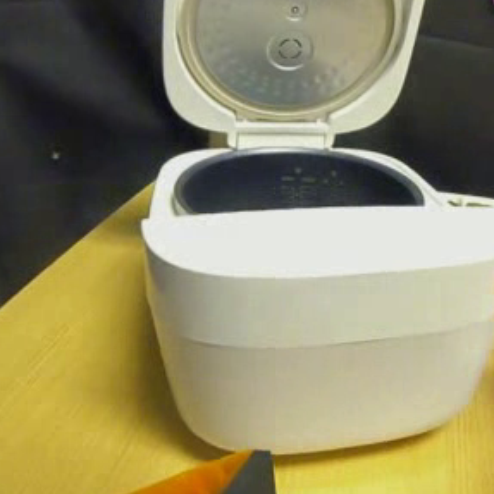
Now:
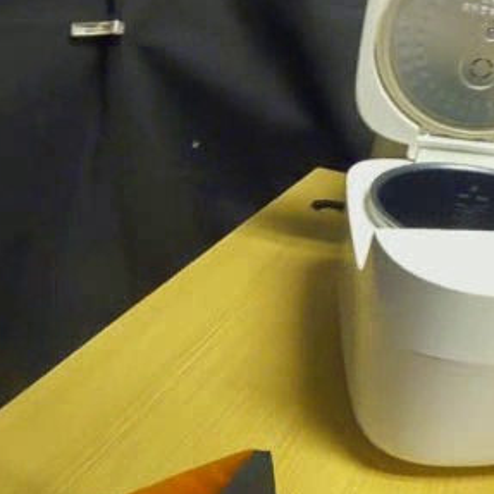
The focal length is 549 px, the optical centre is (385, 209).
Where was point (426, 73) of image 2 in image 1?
[233, 59]
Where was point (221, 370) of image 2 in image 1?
[64, 377]
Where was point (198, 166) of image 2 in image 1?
[59, 176]
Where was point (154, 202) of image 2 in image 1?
[20, 217]
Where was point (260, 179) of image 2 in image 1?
[118, 184]
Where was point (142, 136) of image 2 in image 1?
[1, 152]
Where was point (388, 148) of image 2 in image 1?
[214, 139]
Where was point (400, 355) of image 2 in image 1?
[187, 346]
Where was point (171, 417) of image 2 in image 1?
[18, 425]
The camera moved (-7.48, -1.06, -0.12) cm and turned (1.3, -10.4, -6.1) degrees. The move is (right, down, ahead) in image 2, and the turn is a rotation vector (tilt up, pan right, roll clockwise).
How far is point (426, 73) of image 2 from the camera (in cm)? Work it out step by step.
Match in image 1: (233, 59)
Lens distortion: too large to triangulate
Depth ≈ 51.1 cm
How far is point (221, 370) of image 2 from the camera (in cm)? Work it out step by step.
Match in image 1: (64, 377)
Lens distortion: too large to triangulate
Depth ≈ 42.7 cm
